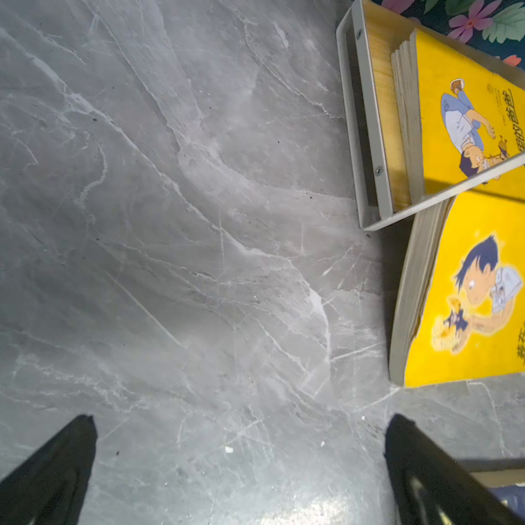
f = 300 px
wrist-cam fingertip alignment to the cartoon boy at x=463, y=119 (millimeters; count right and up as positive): [198, 77]
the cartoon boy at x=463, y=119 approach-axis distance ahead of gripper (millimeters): 221
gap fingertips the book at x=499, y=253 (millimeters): 262
